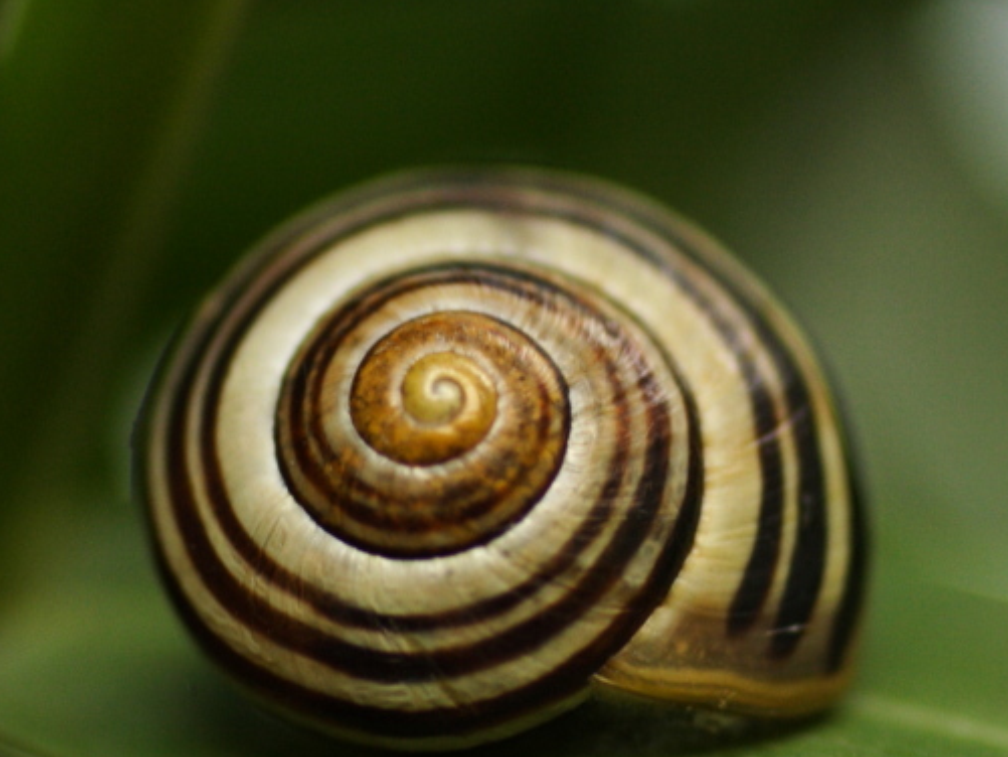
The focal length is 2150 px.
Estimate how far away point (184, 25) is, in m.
0.058
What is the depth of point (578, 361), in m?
0.063
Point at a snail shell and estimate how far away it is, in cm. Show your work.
Pixel: (499, 470)
Edges: (143, 427), (856, 512)
Apparent size = √((856 - 143)² + (512 - 427)²) = 718 px
Actual size ≈ 2.1 cm
Depth = focal length · actual size / apparent size = 2150 · 2.1 / 718 = 6.3 cm
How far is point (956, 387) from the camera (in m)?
0.088
